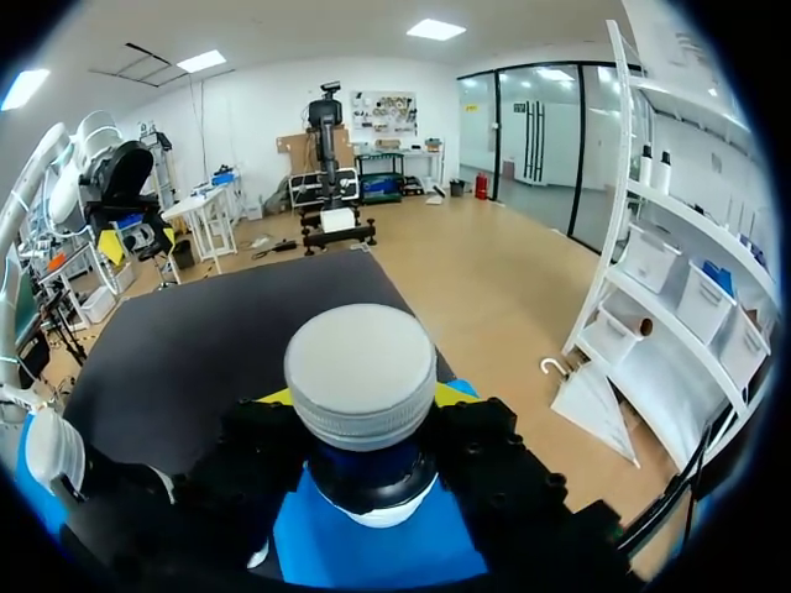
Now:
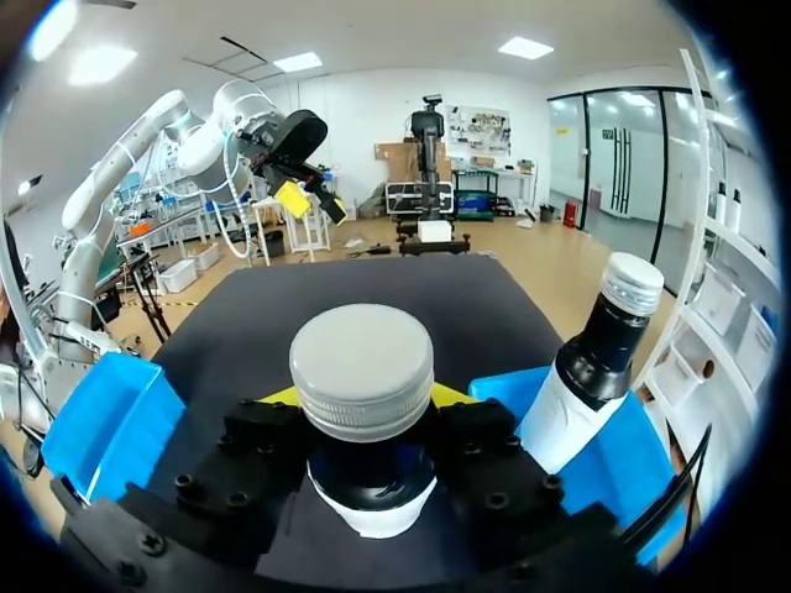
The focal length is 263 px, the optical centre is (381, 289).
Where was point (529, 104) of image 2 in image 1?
[438, 85]
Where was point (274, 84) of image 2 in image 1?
[180, 85]
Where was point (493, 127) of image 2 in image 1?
[399, 109]
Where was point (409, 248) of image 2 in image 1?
[313, 241]
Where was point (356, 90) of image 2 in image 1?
[259, 84]
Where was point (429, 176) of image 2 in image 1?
[327, 164]
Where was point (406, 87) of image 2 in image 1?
[309, 77]
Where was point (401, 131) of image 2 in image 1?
[299, 122]
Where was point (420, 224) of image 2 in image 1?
[322, 214]
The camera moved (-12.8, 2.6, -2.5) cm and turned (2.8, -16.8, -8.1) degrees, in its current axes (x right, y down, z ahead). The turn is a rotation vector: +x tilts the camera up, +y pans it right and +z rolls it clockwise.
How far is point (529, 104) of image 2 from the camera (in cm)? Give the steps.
Same point in image 1: (438, 85)
Lens distortion: too large to triangulate
Estimated depth ≈ 310.1 cm
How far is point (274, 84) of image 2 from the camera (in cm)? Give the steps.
Same point in image 1: (180, 85)
Lens distortion: too large to triangulate
Estimated depth ≈ 297.7 cm
